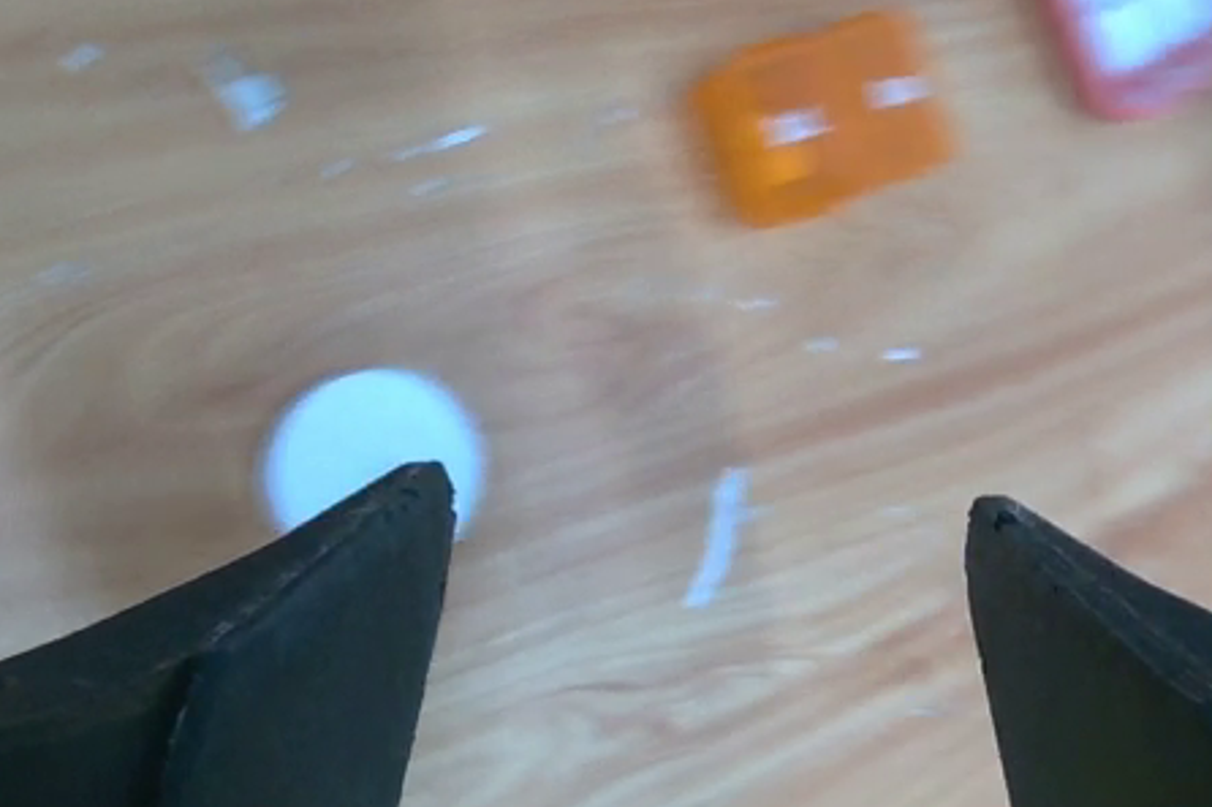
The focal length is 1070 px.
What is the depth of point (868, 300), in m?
0.276
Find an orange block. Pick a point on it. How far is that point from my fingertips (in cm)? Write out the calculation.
Where the fingertips would meet: at (698, 511), depth ≈ 14.9 cm
Orange block: at (824, 118), depth ≈ 24.4 cm
Forward = object depth - fingertip depth = 24.4 - 14.9 = 9.5 cm
Right of the fingertips ≈ 2.8 cm
Down from the fingertips ≈ -7.8 cm
Distance = sqrt(forward^2 + right^2 + down^2) = sqrt(9.5^2 + 2.8^2 + (-7.8)^2) = 12.6 cm
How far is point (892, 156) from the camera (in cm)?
25.3
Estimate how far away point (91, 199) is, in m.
0.192
